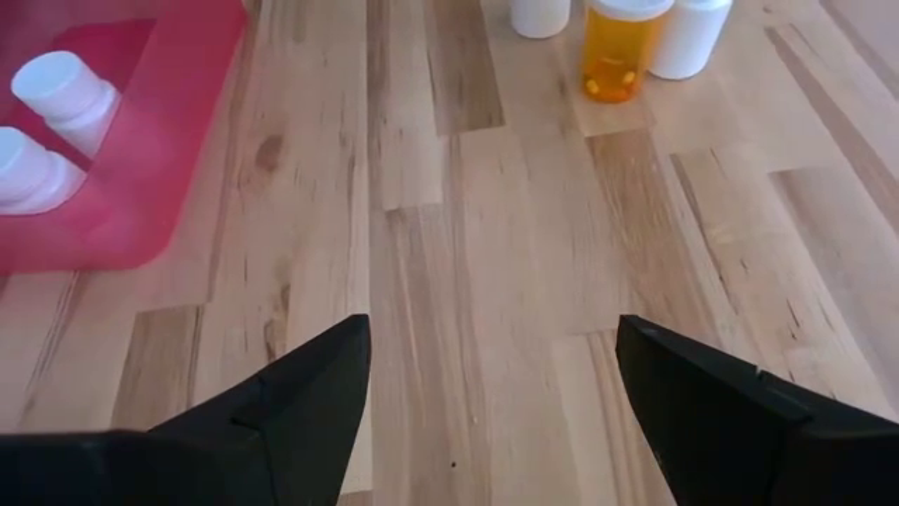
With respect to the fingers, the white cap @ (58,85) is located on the left.
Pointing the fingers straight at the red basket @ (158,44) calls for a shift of 17.8 centimetres left and 7.7 centimetres up.
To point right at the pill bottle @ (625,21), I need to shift 7.8 centimetres right and 8.7 centimetres up.
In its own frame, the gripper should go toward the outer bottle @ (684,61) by 12.7 centimetres right and 6.9 centimetres up.
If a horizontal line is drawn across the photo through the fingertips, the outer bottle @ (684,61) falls above it.
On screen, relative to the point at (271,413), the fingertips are higher.
